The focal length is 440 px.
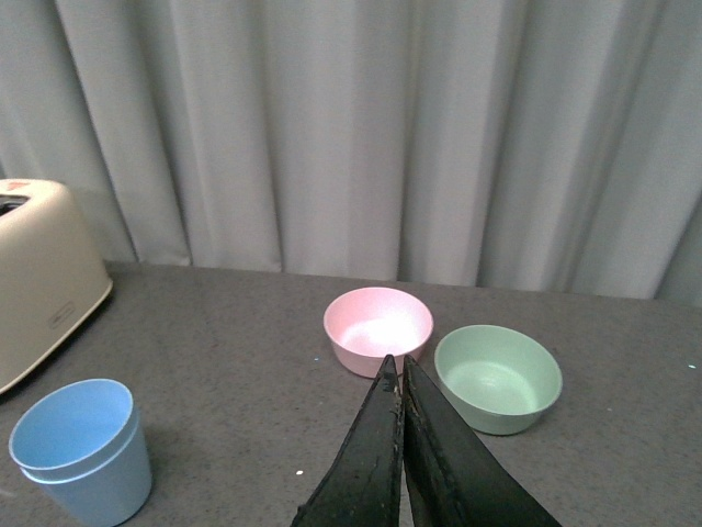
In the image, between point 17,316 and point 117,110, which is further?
point 117,110

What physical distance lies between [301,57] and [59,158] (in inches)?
13.66

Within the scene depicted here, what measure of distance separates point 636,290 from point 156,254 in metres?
0.699

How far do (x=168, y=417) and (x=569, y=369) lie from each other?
1.411 ft

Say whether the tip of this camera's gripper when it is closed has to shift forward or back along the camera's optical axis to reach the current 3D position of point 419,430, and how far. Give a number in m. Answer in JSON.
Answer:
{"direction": "back", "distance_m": 0.024}

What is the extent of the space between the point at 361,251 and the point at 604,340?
0.326m

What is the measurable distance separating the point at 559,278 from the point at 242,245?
0.466 m

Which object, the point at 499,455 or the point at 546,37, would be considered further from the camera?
the point at 546,37

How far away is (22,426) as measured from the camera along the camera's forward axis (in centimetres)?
30.2

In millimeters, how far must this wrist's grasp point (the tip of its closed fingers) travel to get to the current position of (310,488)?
315

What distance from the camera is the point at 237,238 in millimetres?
623

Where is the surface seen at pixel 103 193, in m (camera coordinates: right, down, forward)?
(-0.344, -0.104, 0.602)

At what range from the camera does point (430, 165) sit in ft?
1.828

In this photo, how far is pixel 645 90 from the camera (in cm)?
50.9

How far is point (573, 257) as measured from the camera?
629 millimetres

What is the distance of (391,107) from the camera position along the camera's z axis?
507mm

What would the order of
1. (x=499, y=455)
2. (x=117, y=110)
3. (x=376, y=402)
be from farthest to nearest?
(x=117, y=110), (x=499, y=455), (x=376, y=402)

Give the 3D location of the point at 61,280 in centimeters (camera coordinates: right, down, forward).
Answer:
(-33.6, 1.4, 50.2)

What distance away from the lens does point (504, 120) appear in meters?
0.523

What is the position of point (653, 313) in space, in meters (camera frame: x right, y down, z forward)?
(0.400, 0.059, 0.574)

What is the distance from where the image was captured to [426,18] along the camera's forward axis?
47.8 centimetres

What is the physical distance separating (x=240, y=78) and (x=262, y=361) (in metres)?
0.321

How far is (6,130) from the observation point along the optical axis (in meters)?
0.555

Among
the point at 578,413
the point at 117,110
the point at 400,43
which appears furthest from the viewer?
the point at 117,110

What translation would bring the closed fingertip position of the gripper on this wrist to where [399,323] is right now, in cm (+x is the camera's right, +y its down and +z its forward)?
(5.1, 4.4, 43.2)

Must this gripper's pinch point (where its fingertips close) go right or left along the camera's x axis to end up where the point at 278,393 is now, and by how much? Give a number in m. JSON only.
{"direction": "left", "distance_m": 0.085}

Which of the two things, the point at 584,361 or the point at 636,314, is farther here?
the point at 636,314
